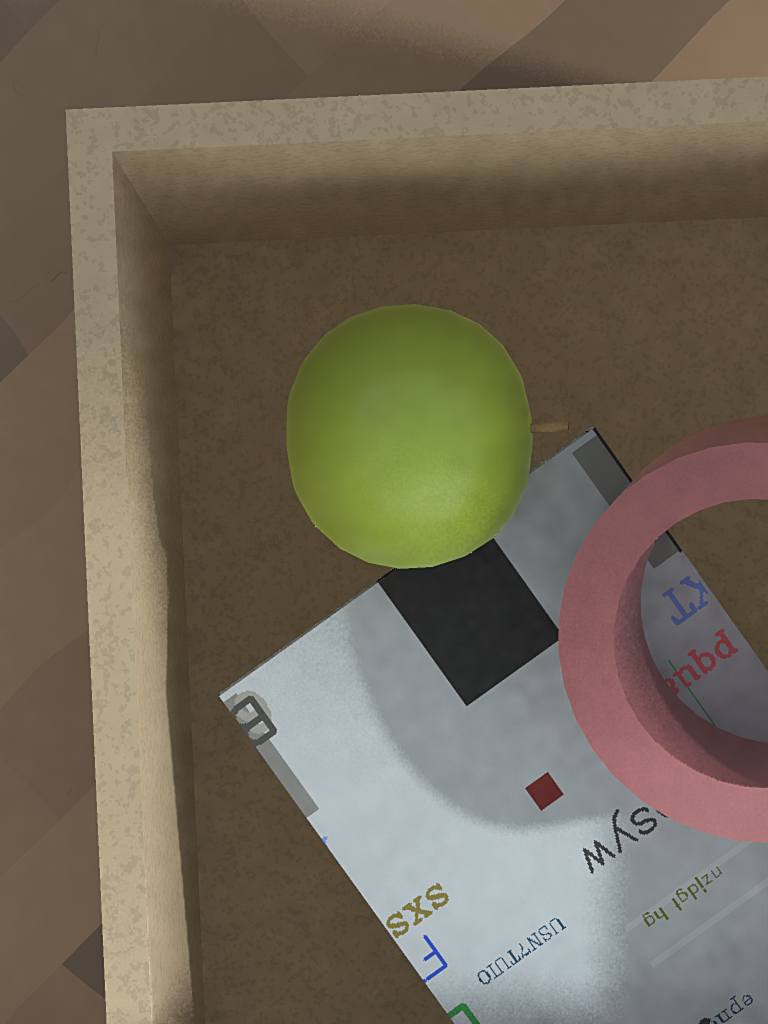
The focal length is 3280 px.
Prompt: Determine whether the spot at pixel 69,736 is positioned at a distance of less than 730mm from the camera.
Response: No

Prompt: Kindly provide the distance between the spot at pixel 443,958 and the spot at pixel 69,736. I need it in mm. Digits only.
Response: 174

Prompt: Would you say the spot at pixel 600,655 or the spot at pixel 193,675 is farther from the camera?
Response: spot at pixel 193,675

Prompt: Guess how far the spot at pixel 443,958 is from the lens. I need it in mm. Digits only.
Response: 903

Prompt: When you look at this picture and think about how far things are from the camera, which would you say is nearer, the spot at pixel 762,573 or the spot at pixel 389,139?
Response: spot at pixel 389,139

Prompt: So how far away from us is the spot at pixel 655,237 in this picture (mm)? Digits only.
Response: 1024

